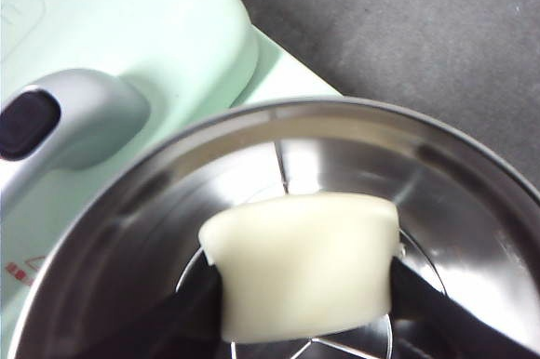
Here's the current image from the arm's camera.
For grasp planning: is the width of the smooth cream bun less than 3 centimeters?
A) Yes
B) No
B
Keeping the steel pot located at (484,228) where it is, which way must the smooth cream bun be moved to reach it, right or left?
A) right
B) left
A
